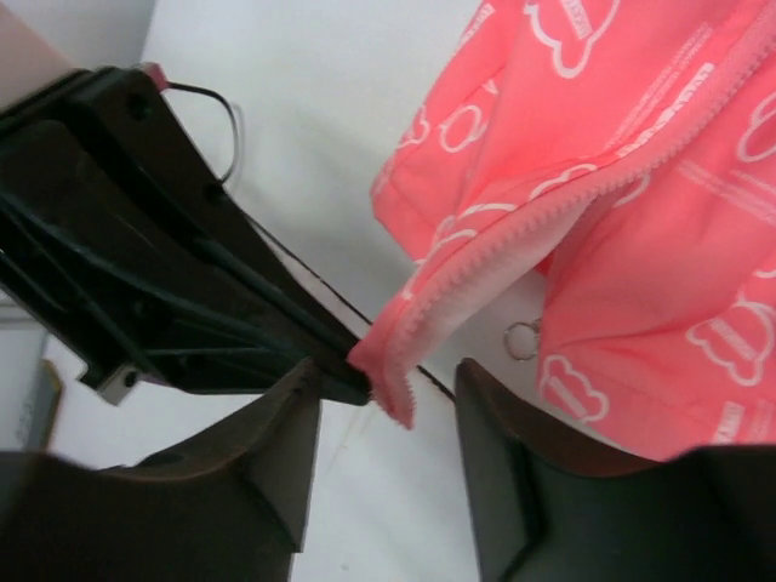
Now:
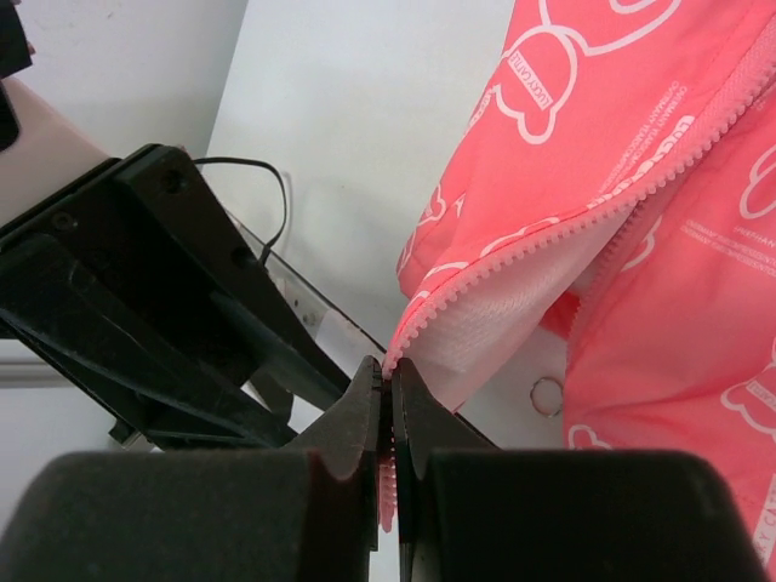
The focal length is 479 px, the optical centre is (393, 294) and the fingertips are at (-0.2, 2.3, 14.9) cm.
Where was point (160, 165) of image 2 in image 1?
[122, 88]
